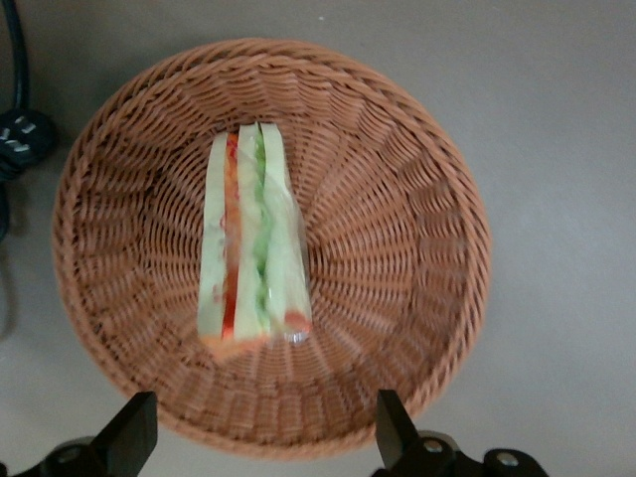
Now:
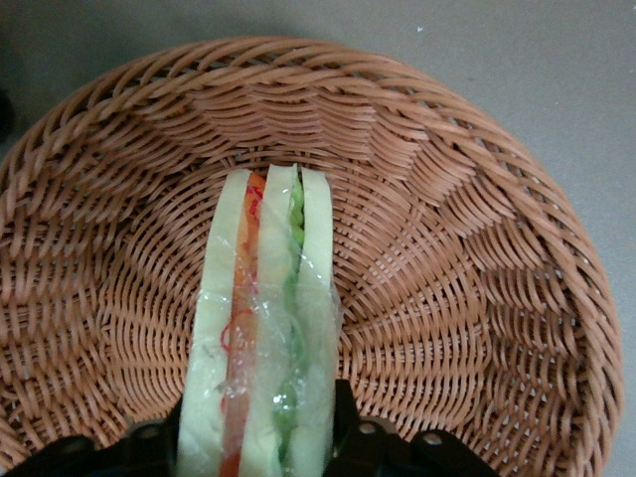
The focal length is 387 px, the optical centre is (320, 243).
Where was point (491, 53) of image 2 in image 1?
[369, 24]
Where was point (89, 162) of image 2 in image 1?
[123, 145]
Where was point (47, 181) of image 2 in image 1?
[97, 162]
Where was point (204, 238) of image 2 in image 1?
[205, 187]
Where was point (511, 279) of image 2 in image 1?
[411, 171]
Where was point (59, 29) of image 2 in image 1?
[81, 64]
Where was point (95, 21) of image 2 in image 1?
[105, 53]
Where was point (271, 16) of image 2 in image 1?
[221, 27]
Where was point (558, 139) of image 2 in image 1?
[426, 72]
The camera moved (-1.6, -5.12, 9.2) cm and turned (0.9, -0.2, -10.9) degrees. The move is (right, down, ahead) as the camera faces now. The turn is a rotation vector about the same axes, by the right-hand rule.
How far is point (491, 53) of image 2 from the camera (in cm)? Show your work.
In image 1: (369, 24)
Lens distortion: small
Without the rotation = (369, 24) rotated by (-0.9, 0.2, 10.9) degrees = (410, 45)
Parallax in x = 410 − 491 = -81 px
Pixels from centre = 410 − 320 = 90 px
Depth = (focal length × move right − pixels from centre × move ahead) ÷ parallax = (387 × (-1.6) − 90 × 9.2) ÷ (-81) = (-619.2 − 828) ÷ (-81) = -1447.2 ÷ (-81) = 17.9 cm
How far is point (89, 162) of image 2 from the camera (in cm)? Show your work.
In image 1: (123, 145)
Lens distortion: small
Without the rotation = (123, 145) rotated by (-0.9, 0.2, 10.9) degrees = (147, 116)
Parallax in x = 147 − 89 = 58 px
Pixels from centre = 147 − 320 = -173 px
Depth = (focal length × move right − pixels from centre × move ahead) ÷ parallax = (387 × (-1.6) − (-173) × 9.2) ÷ 58 = (-619.2 − (-1591.6)) ÷ 58 = 972.4 ÷ 58 = 16.8 cm
